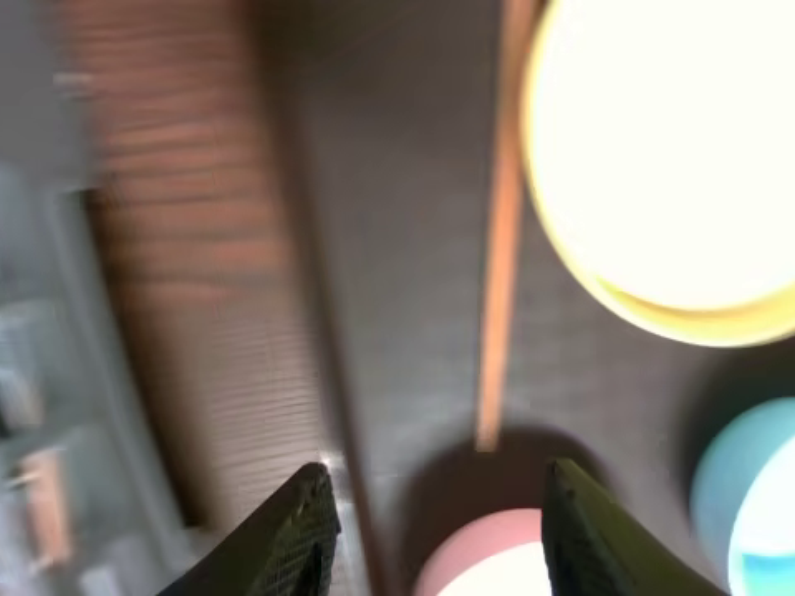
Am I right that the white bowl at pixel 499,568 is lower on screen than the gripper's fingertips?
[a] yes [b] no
[a] yes
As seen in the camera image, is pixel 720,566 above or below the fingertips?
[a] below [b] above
[a] below
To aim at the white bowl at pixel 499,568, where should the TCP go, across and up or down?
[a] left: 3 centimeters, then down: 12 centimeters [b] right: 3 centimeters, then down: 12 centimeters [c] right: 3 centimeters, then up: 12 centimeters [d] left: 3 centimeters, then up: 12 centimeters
[b] right: 3 centimeters, then down: 12 centimeters
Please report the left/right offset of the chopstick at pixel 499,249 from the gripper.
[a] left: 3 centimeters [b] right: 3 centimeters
[b] right: 3 centimeters
